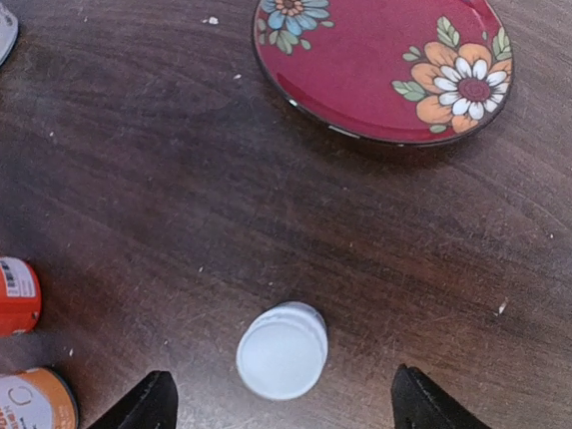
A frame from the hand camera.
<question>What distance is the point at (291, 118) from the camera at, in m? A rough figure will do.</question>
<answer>0.18 m</answer>
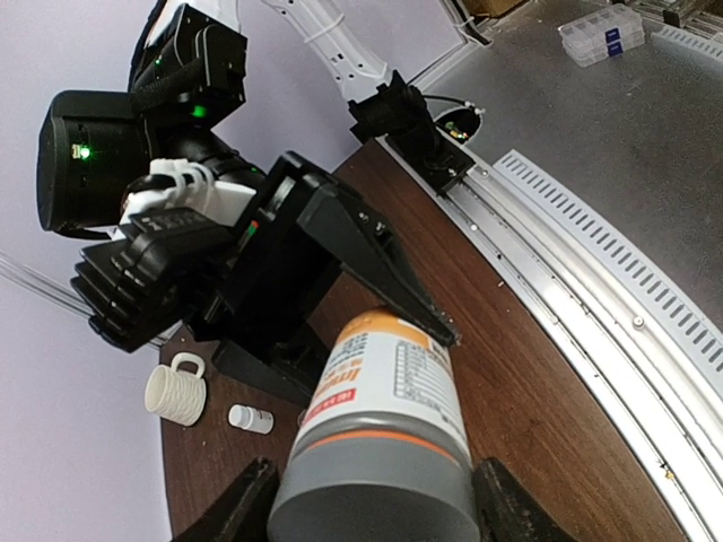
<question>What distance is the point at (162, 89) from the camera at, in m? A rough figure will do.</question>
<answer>0.17 m</answer>
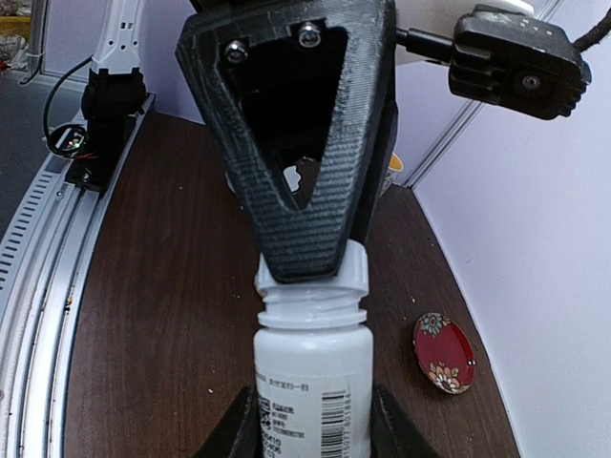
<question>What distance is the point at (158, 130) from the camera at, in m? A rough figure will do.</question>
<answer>0.55 m</answer>
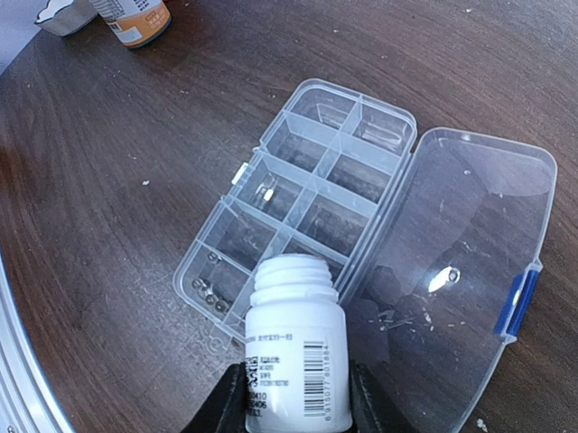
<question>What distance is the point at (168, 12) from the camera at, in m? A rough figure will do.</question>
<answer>0.22 m</answer>
